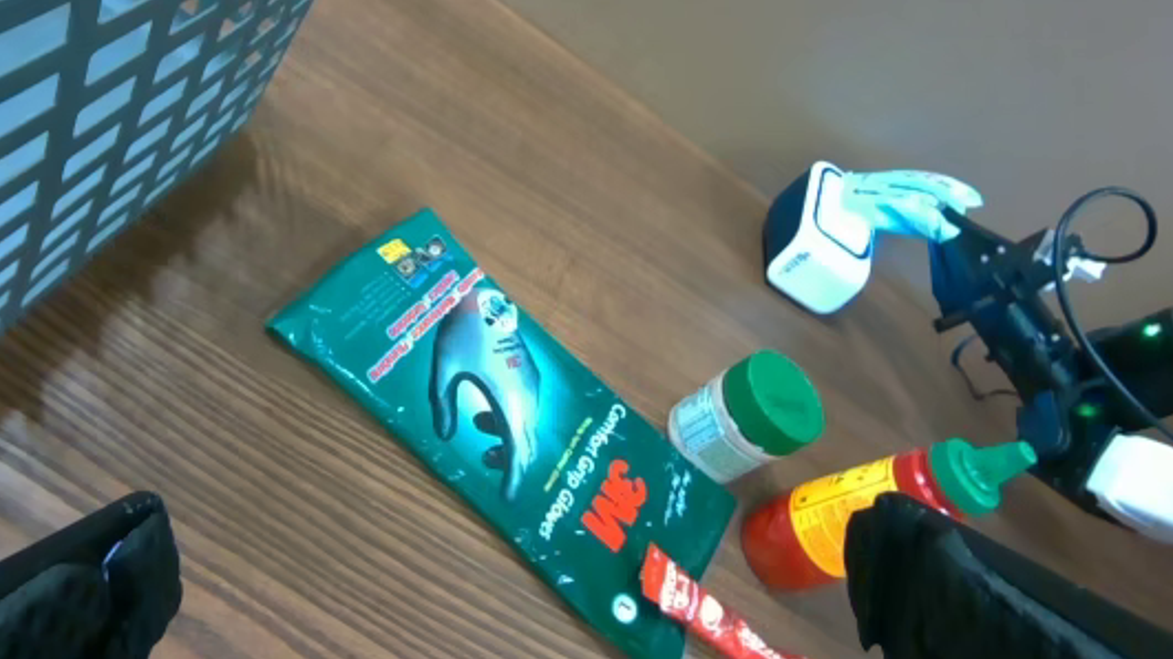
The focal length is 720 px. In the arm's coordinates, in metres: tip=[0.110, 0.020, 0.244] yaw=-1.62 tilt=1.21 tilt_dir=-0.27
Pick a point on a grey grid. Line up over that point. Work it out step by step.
Grey grid: pixel (38, 189)
Where the gripper would land: below the picture
Error right in the picture ≈ -0.106 m
Error up in the picture ≈ 0.141 m
Picture right, in the arm's axes = (cos(yaw), sin(yaw)) = (cos(-1.62), sin(-1.62)) = (-0.049, -0.999)
Picture up, in the arm's axes = (-sin(yaw), cos(yaw)) = (0.999, -0.049)
Move = error right × picture right + error up × picture up = -0.106 × (-0.049, -0.999) + 0.141 × (0.999, -0.049) = (0.146, 0.099) m
New position = tip + move = (0.110, 0.020) + (0.146, 0.099) = (0.256, 0.119) m
Distance to move = √(0.146² + 0.099²) = 0.176 m
Lined up to begin with (within 0.02 m)? 0.176 ≥ 0.02, so no
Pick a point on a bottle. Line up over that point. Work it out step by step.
Bottle: pixel (749, 419)
Where the gripper would land: below the picture
Error right in the picture ≈ 0.274 m
Error up in the picture ≈ 0.181 m
Picture right, in the arm's axes = (cos(yaw), sin(yaw)) = (cos(-1.62), sin(-1.62)) = (-0.049, -0.999)
Picture up, in the arm's axes = (-sin(yaw), cos(yaw)) = (0.999, -0.049)
Move = error right × picture right + error up × picture up = 0.274 × (-0.049, -0.999) + 0.181 × (0.999, -0.049) = (0.167, -0.283) m
New position = tip + move = (0.110, 0.020) + (0.167, -0.283) = (0.277, -0.263) m
Distance to move = √(0.167² + (-0.283)²) = 0.329 m
Lined up to begin with (within 0.02 m)? 0.329 ≥ 0.02, so no
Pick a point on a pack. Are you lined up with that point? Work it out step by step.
Pack: pixel (411, 328)
Where the gripper would land: below the picture
Error right in the picture ≈ 0.067 m
Error up in the picture ≈ 0.205 m
Picture right, in the arm's axes = (cos(yaw), sin(yaw)) = (cos(-1.62), sin(-1.62)) = (-0.049, -0.999)
Picture up, in the arm's axes = (-sin(yaw), cos(yaw)) = (0.999, -0.049)
Move = error right × picture right + error up × picture up = 0.067 × (-0.049, -0.999) + 0.205 × (0.999, -0.049) = (0.202, -0.077) m
New position = tip + move = (0.110, 0.020) + (0.202, -0.077) = (0.312, -0.057) m
Distance to move = √(0.202² + (-0.077)²) = 0.216 m
Lined up (within 0.02 m)? 0.216 ≥ 0.02, so no
